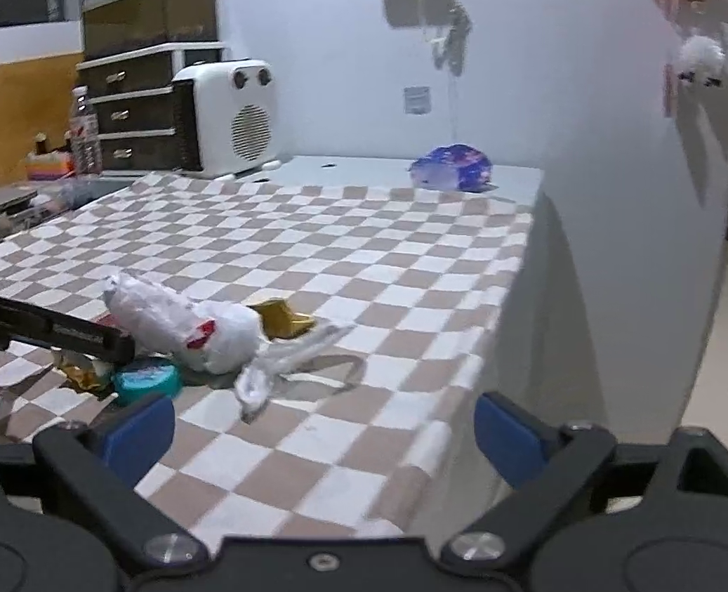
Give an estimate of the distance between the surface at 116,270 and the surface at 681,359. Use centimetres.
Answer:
110.9
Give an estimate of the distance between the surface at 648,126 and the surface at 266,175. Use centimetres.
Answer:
75.9
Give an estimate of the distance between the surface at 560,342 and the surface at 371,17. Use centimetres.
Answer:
81.2
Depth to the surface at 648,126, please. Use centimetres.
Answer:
85.2
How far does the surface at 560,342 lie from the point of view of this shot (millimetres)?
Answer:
1111
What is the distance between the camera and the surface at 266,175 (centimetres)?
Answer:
100.5
